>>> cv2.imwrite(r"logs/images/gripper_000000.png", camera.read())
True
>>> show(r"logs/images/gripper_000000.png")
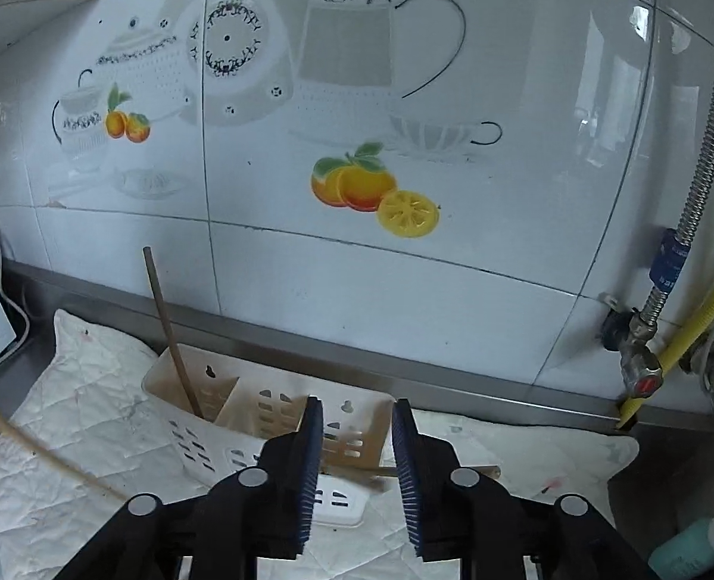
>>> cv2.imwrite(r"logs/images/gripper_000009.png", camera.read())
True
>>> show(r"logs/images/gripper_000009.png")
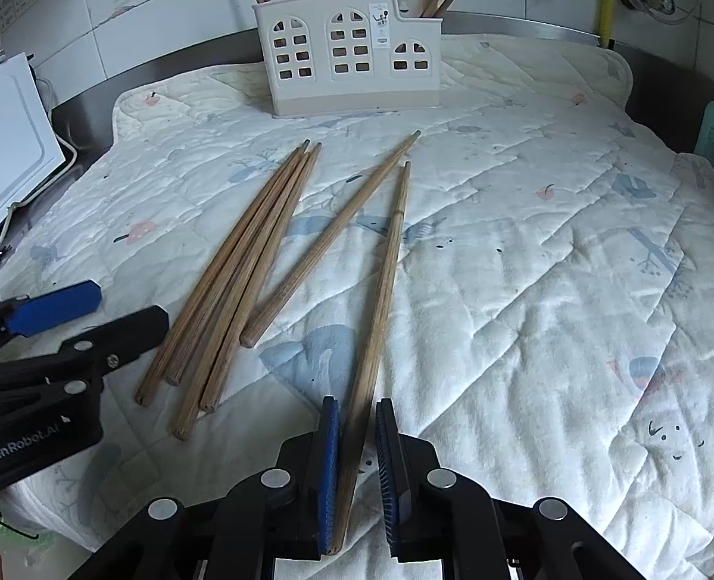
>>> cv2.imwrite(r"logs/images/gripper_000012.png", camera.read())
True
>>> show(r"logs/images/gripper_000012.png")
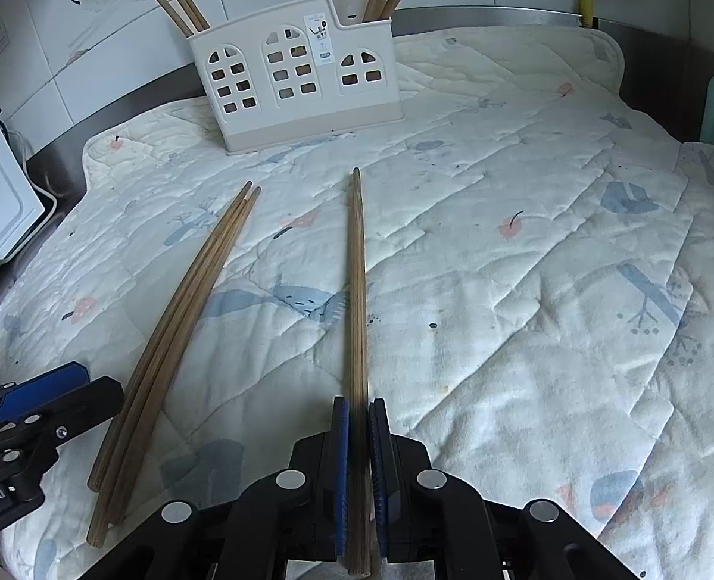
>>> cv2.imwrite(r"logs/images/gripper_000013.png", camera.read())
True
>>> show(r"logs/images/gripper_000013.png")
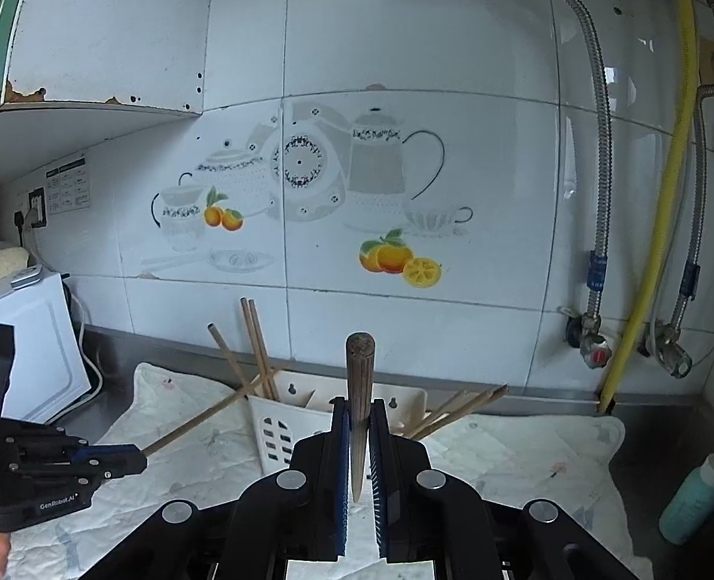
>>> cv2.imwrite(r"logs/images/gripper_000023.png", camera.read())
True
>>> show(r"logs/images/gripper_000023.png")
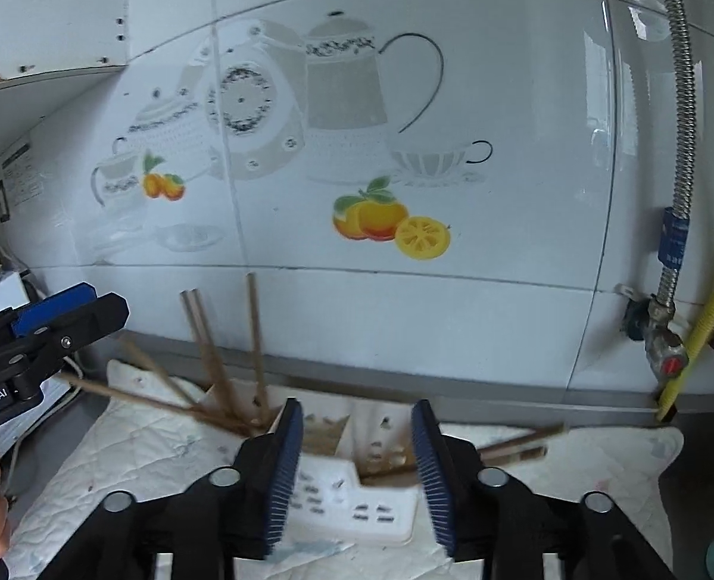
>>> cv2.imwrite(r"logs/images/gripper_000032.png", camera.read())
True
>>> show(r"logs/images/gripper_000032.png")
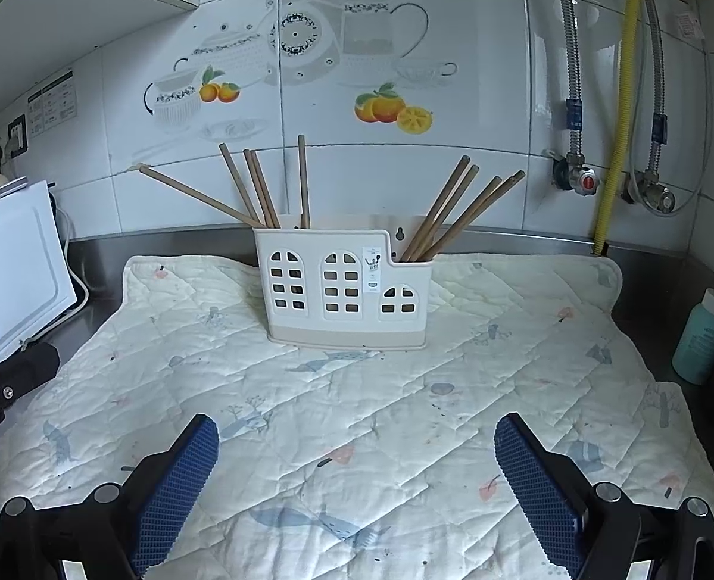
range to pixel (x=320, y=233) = 37.0 cm
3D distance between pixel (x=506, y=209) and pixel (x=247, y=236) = 36.8 cm
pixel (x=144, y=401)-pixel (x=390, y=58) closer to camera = pixel (x=144, y=401)
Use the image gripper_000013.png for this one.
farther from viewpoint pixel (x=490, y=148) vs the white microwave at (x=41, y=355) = the white microwave at (x=41, y=355)
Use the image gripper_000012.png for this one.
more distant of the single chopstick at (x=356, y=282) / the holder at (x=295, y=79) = the holder
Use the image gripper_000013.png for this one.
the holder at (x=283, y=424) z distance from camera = 37.5 cm
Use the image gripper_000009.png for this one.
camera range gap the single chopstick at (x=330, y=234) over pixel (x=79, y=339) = 9.7 cm
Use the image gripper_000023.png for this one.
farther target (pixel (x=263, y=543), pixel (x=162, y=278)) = pixel (x=162, y=278)
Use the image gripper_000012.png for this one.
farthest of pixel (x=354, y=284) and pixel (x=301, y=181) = pixel (x=301, y=181)
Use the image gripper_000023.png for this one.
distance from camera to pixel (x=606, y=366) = 29.3 cm
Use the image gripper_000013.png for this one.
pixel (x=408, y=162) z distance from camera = 40.2 cm
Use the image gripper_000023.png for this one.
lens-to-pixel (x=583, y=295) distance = 27.5 cm
